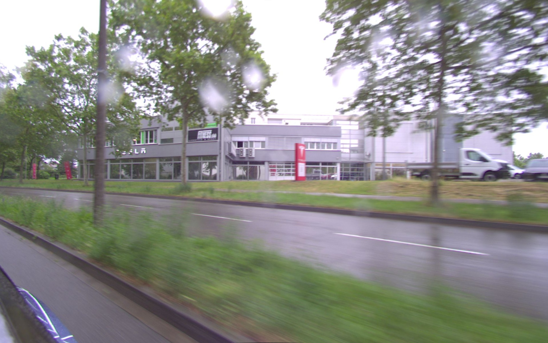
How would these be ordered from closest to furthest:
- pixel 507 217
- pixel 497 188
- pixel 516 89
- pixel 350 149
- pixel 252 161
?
pixel 507 217 < pixel 516 89 < pixel 497 188 < pixel 252 161 < pixel 350 149

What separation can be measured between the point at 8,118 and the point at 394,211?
4050 cm

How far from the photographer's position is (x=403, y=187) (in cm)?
1677

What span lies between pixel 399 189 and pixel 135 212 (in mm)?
13995

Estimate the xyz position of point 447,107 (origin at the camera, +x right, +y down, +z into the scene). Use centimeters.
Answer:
(763, -262, 1222)

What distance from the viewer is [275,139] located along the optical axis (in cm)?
4285

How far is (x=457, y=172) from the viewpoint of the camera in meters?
19.4

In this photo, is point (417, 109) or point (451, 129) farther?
point (451, 129)

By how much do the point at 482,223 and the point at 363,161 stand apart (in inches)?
1455

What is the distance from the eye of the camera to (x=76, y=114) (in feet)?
89.1

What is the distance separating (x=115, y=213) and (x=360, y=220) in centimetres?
769

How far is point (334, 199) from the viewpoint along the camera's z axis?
12.5m

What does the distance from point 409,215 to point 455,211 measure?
1.35 metres

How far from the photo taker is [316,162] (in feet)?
141

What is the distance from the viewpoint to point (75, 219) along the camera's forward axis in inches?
298

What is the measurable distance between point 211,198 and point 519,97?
14.6 meters

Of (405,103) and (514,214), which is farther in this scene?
(405,103)

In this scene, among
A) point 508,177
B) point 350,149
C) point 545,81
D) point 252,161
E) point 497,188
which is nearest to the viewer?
point 545,81

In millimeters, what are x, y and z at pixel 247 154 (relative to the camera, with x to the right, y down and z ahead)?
(-3404, -2382, 42413)

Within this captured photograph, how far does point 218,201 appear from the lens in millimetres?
14524

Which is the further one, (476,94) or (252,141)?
(252,141)

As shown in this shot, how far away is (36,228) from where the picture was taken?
23.3 feet

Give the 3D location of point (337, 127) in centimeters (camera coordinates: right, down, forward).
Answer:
(1033, -642, 4327)
